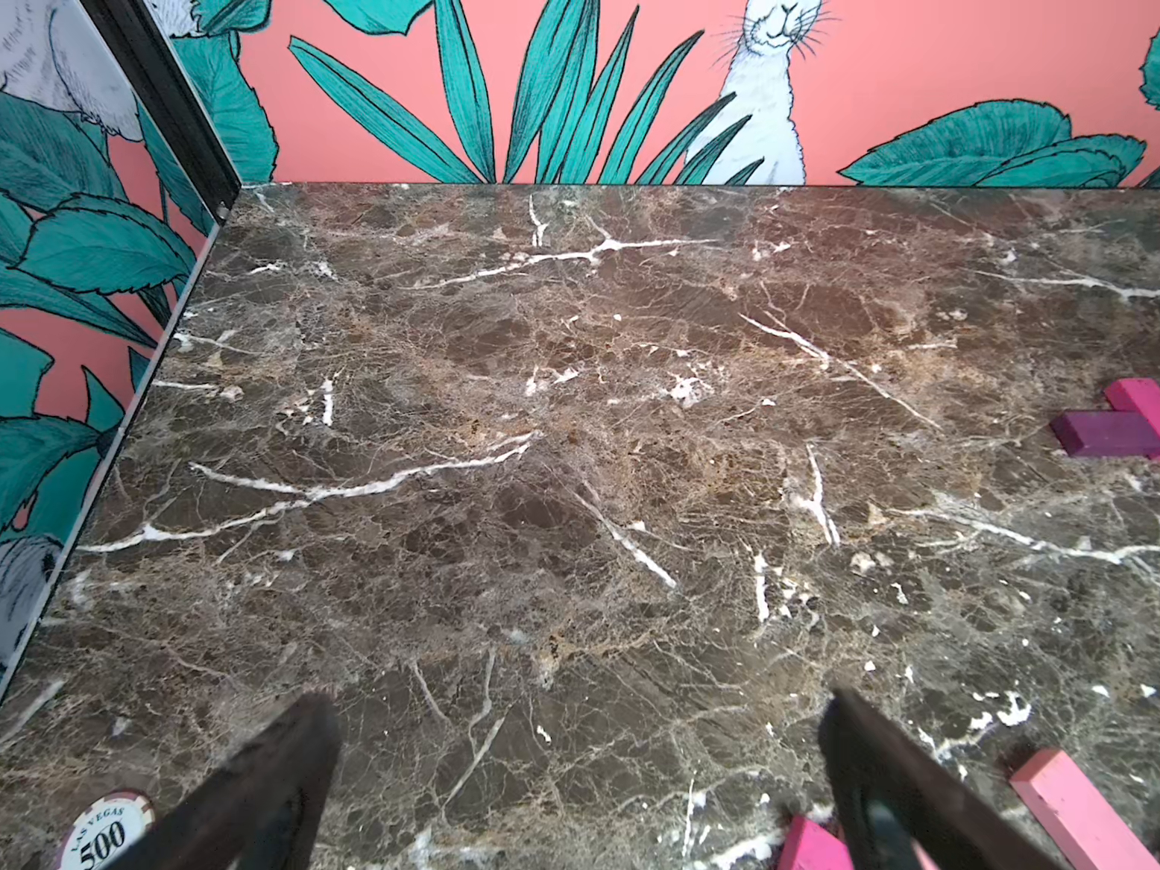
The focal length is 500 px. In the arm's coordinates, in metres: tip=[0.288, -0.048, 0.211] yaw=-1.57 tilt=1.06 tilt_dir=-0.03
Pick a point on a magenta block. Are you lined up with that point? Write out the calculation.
Magenta block: pixel (815, 865)
Where the gripper would land if it went straight down: (557, 766)
Error right in the picture ≈ 0.120 m
Error up in the picture ≈ -0.038 m
Picture right, in the arm's axes = (cos(yaw), sin(yaw)) = (cos(-1.57), sin(-1.57)) = (0.001, -1.000)
Picture up, in the arm's axes = (-sin(yaw), cos(yaw)) = (1.000, 0.001)
Move = error right × picture right + error up × picture up = 0.120 × (0.001, -1.000) + (-0.038) × (1.000, 0.001) = (-0.038, -0.120) m
New position = tip + move = (0.288, -0.048) + (-0.038, -0.120) = (0.250, -0.168) m
Length of the move = √((-0.038)² + (-0.120)²) = 0.126 m
Lined up (within 0.02 m)? 0.126 ≥ 0.02, so no
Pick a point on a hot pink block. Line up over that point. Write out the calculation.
Hot pink block: pixel (1108, 855)
Where the gripper would land if it went straight down: (557, 766)
Error right in the picture ≈ 0.263 m
Error up in the picture ≈ -0.036 m
Picture right, in the arm's axes = (cos(yaw), sin(yaw)) = (cos(-1.57), sin(-1.57)) = (0.001, -1.000)
Picture up, in the arm's axes = (-sin(yaw), cos(yaw)) = (1.000, 0.001)
Move = error right × picture right + error up × picture up = 0.263 × (0.001, -1.000) + (-0.036) × (1.000, 0.001) = (-0.036, -0.263) m
New position = tip + move = (0.288, -0.048) + (-0.036, -0.263) = (0.252, -0.311) m
Length of the move = √((-0.036)² + (-0.263)²) = 0.265 m
Lined up before moving (within 0.02 m)? 0.265 ≥ 0.02, so no
